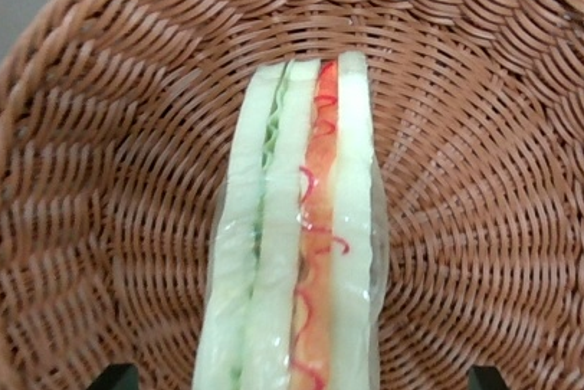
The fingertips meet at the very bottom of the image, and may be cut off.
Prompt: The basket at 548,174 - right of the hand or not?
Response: yes

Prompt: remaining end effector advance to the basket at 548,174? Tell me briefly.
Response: Roughly 9.2 cm ahead of the tips.

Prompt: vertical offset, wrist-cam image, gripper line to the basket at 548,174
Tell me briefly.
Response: Move 4.7 cm up.

